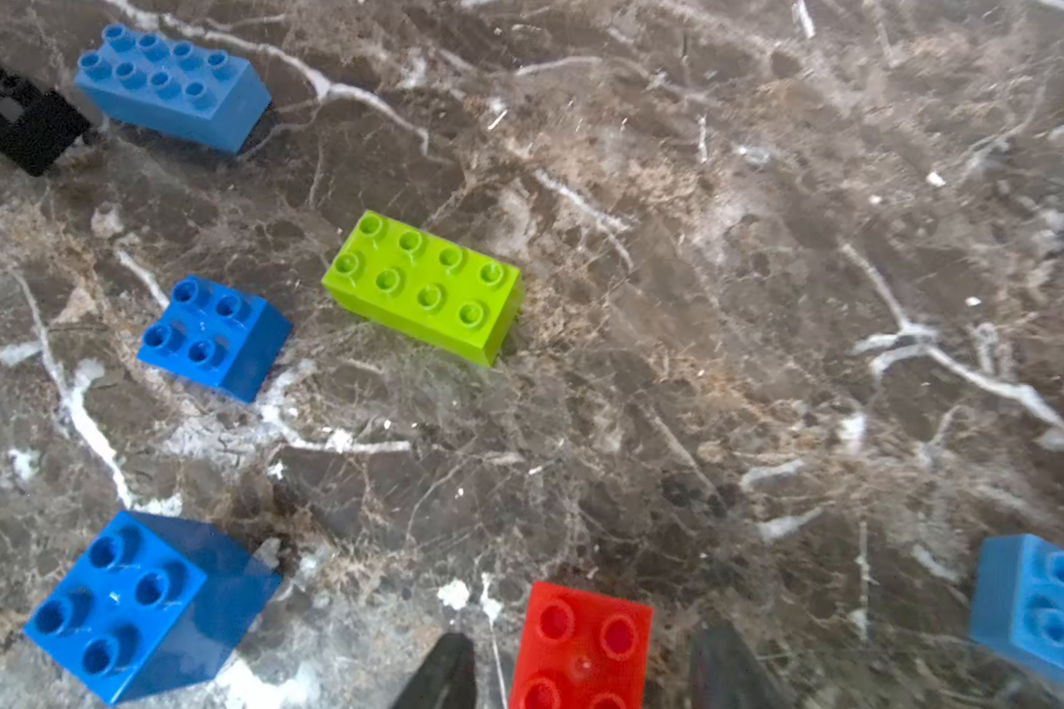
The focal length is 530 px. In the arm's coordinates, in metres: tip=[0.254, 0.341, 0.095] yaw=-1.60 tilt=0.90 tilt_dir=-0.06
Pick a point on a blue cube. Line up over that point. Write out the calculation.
Blue cube: at (144, 607)
Going straight down, the gripper lands at: (584, 643)
Gap right in the picture ≈ -0.108 m
Gap up in the picture ≈ 0.007 m
Picture right, in the arm's axes = (cos(yaw), sin(yaw)) = (cos(-1.60), sin(-1.60)) = (-0.029, -1.000)
Picture up, in the arm's axes = (-sin(yaw), cos(yaw)) = (1.000, -0.029)
Move = gap right * picture right + gap up * picture up = -0.108 * (-0.029, -1.000) + 0.007 * (1.000, -0.029) = (0.010, 0.108) m
Target = tip + move = (0.254, 0.341) + (0.010, 0.108) = (0.264, 0.449) m
Length of the move = sqrt(0.010^2 + 0.108^2) = 0.108 m
Already lined up (within 0.02 m)? 0.108 >= 0.02, so no
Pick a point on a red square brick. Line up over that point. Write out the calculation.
Red square brick: at (581, 672)
Going straight down, the gripper lands at: (584, 643)
Gap right in the picture ≈ -0.001 m
Gap up in the picture ≈ -0.006 m
Picture right, in the arm's axes = (cos(yaw), sin(yaw)) = (cos(-1.60), sin(-1.60)) = (-0.029, -1.000)
Picture up, in the arm's axes = (-sin(yaw), cos(yaw)) = (1.000, -0.029)
Move = gap right * picture right + gap up * picture up = -0.001 * (-0.029, -1.000) + (-0.006) * (1.000, -0.029) = (-0.006, 0.001) m
Target = tip + move = (0.254, 0.341) + (-0.006, 0.001) = (0.248, 0.342) m
Length of the move = sqrt((-0.006)^2 + 0.001^2) = 0.006 m
Already lined up (within 0.02 m)? 0.006 < 0.02, so yes
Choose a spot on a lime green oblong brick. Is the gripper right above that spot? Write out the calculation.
Lime green oblong brick: at (425, 284)
Going straight down, the gripper lands at: (584, 643)
Gap right in the picture ≈ -0.056 m
Gap up in the picture ≈ 0.103 m
Picture right, in the arm's axes = (cos(yaw), sin(yaw)) = (cos(-1.60), sin(-1.60)) = (-0.029, -1.000)
Picture up, in the arm's axes = (-sin(yaw), cos(yaw)) = (1.000, -0.029)
Move = gap right * picture right + gap up * picture up = -0.056 * (-0.029, -1.000) + 0.103 * (1.000, -0.029) = (0.105, 0.053) m
Target = tip + move = (0.254, 0.341) + (0.105, 0.053) = (0.359, 0.394) m
Length of the move = sqrt(0.105^2 + 0.053^2) = 0.118 m
Lined up (within 0.02 m)? 0.118 >= 0.02, so no
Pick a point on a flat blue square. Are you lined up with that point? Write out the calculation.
Flat blue square: at (211, 333)
Going straight down, the gripper lands at: (584, 643)
Gap right in the picture ≈ -0.128 m
Gap up in the picture ≈ 0.086 m
Picture right, in the arm's axes = (cos(yaw), sin(yaw)) = (cos(-1.60), sin(-1.60)) = (-0.029, -1.000)
Picture up, in the arm's axes = (-sin(yaw), cos(yaw)) = (1.000, -0.029)
Move = gap right * picture right + gap up * picture up = -0.128 * (-0.029, -1.000) + 0.086 * (1.000, -0.029) = (0.090, 0.126) m
Target = tip + move = (0.254, 0.341) + (0.090, 0.126) = (0.344, 0.467) m
Length of the move = sqrt(0.090^2 + 0.126^2) = 0.155 m
Lined up (within 0.02 m)? 0.155 >= 0.02, so no
